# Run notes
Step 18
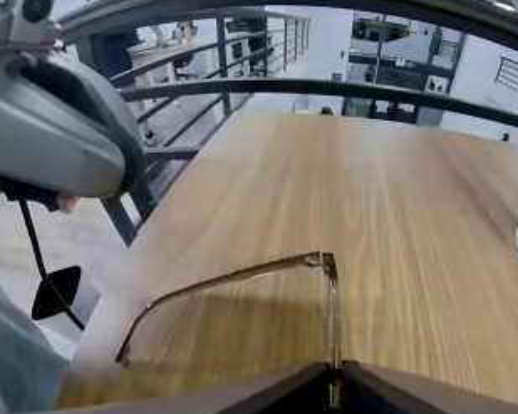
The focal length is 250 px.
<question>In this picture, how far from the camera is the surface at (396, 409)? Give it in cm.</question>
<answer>5.1</answer>
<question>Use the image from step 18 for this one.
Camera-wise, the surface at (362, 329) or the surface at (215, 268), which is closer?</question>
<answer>surface at (362, 329)</answer>
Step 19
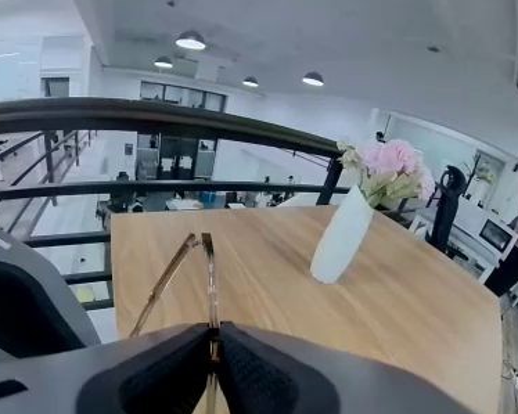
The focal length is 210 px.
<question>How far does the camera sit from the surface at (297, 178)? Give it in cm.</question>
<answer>555.0</answer>
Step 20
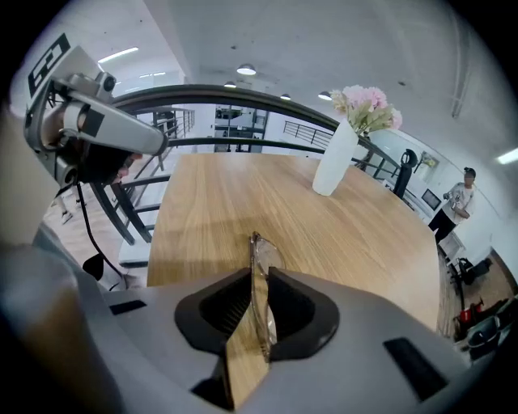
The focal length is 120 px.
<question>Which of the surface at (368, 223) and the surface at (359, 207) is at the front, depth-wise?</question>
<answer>surface at (368, 223)</answer>
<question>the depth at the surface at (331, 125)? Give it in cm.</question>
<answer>62.5</answer>
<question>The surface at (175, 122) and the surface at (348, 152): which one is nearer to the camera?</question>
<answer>surface at (348, 152)</answer>
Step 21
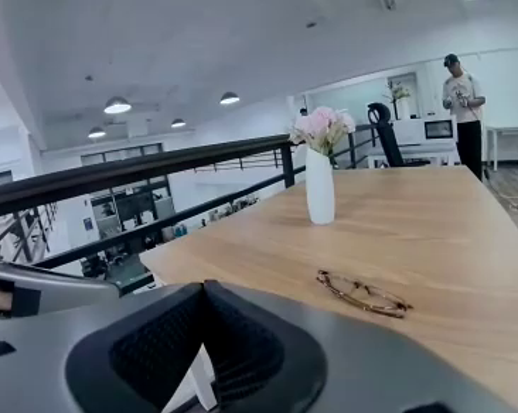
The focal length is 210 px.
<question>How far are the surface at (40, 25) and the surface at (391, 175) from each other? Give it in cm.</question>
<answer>400.3</answer>
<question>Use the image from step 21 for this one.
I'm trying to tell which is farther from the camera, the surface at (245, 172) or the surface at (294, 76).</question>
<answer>surface at (245, 172)</answer>
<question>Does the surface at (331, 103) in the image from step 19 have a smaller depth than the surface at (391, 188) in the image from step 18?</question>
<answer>no</answer>
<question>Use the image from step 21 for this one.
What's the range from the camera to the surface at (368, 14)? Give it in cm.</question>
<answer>340.1</answer>
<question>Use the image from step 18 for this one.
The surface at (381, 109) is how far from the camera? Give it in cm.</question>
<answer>505.7</answer>
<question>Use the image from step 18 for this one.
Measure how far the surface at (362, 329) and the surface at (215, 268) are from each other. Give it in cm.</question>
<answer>11.7</answer>
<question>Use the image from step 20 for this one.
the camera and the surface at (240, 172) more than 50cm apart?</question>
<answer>no</answer>
